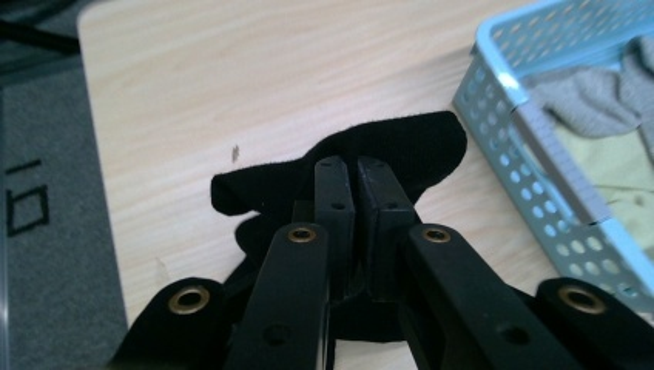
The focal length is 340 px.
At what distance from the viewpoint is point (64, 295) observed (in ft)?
2.819

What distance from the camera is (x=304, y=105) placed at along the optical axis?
0.303 m

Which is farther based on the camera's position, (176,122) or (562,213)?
(176,122)

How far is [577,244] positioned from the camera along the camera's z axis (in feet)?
0.746

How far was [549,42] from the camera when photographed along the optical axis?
279mm

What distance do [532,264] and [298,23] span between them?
301 mm

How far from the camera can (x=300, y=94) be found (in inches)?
12.08

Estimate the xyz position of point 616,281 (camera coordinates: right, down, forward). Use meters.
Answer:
(0.171, 0.057, 0.196)

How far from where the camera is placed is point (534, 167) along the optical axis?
0.228m

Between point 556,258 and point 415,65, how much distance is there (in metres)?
0.201

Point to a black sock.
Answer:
(401, 142)

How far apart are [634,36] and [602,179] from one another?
0.518 feet

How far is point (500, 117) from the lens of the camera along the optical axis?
0.792ft

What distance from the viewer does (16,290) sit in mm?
865

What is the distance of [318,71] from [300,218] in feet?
0.818

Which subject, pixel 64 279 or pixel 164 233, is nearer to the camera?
pixel 164 233

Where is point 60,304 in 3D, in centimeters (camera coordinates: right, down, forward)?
(-68.4, 30.6, 85.3)

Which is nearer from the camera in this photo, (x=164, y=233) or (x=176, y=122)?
(x=164, y=233)
